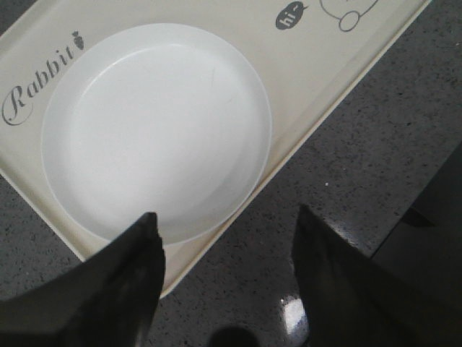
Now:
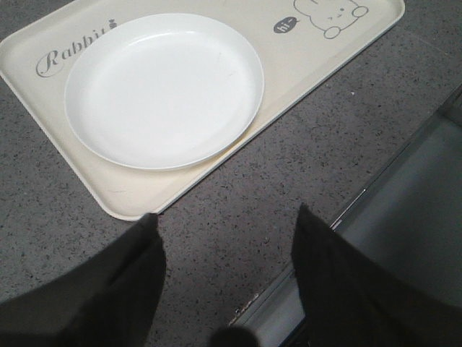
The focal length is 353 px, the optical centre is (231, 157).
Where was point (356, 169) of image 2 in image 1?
[384, 212]
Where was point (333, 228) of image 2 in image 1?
hidden
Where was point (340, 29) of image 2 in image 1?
[359, 14]
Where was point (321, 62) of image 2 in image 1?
[336, 68]
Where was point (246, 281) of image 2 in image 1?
out of view
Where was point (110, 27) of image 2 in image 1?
[76, 44]
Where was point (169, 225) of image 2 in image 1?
[183, 298]
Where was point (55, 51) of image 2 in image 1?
[18, 87]
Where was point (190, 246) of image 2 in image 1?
[209, 320]
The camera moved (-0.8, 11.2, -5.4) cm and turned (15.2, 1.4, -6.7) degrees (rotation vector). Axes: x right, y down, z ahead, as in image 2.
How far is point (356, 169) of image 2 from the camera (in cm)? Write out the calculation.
In image 1: (384, 212)
Lens distortion: small
Without the rotation = (384, 212) rotated by (-15.2, -1.4, 6.7) degrees = (373, 332)
Disparity in y = 332 - 169 = 163 px
Pixels from centre = 332 - 157 = 175 px
Depth = (focal length * move down - pixels from centre * move ahead) / disparity = (353 * 11.2 - 175 * (-5.4)) / 163 = (3953.6 - (-945)) / 163 = 4898.6 / 163 = 30.1 cm
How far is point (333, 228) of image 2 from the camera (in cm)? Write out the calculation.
In image 1: hidden, so can't triangulate
Depth ~ 28.4 cm
